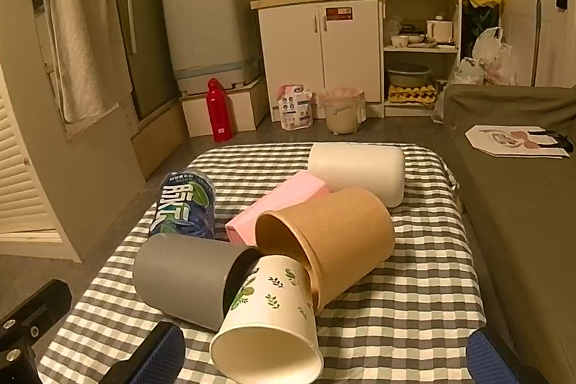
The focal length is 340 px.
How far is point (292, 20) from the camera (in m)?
1.687
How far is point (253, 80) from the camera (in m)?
1.932
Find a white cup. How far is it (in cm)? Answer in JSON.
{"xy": [361, 170], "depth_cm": 34.8}
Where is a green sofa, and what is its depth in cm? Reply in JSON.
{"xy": [547, 226], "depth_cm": 64.6}
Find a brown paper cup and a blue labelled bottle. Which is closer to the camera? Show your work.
Brown paper cup: at (333, 239), depth ≈ 23.7 cm
Blue labelled bottle: at (185, 206), depth ≈ 30.1 cm
Depths: 23.7 < 30.1
Closer to the camera: brown paper cup
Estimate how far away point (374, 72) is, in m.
1.847
